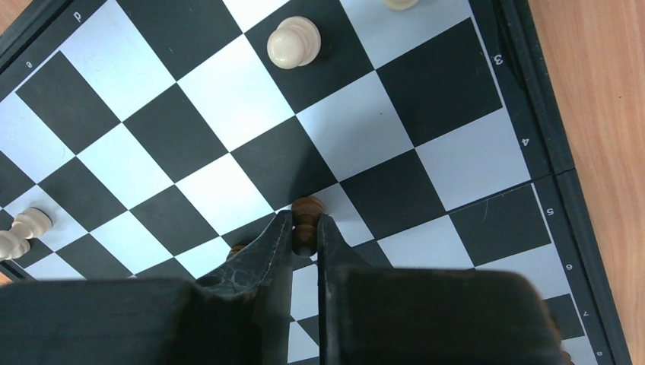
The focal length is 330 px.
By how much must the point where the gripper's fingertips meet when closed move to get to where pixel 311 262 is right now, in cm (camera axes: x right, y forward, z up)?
(0.2, 2.2, -2.5)

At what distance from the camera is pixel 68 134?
5.98 inches

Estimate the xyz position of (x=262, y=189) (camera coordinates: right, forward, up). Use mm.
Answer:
(-27, 152, -4)

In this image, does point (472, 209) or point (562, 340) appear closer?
point (472, 209)

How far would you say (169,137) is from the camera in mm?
145

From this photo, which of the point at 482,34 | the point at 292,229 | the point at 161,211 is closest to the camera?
the point at 482,34

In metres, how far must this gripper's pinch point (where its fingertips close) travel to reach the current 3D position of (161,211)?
0.08

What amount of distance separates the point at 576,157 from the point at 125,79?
0.657ft

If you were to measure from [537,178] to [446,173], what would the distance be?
0.119 feet

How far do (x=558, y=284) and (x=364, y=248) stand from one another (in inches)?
3.80

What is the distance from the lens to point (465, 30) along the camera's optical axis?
0.11 m

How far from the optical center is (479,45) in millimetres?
111

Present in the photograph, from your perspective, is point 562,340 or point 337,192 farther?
point 562,340

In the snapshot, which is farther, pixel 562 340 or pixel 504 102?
pixel 562 340

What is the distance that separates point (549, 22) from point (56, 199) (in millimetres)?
244

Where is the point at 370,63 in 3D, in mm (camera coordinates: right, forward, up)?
(19, 119, 43)

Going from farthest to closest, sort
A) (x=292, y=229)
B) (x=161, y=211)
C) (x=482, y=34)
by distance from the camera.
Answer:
(x=161, y=211), (x=292, y=229), (x=482, y=34)

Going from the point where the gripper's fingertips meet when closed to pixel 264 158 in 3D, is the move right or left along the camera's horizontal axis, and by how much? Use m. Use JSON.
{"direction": "left", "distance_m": 0.018}

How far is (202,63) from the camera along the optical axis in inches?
4.99

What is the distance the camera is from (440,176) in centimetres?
13.8

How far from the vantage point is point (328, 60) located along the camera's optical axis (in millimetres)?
120

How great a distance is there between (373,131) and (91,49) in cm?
11.8

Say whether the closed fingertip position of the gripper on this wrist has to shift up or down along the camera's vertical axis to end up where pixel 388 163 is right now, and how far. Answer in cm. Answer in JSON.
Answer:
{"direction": "up", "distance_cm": 2.5}

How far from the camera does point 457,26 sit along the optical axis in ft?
0.36

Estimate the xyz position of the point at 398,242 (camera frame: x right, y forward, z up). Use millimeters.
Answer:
(39, 158, -30)

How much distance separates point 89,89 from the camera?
0.456ft

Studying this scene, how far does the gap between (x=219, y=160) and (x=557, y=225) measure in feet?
0.50
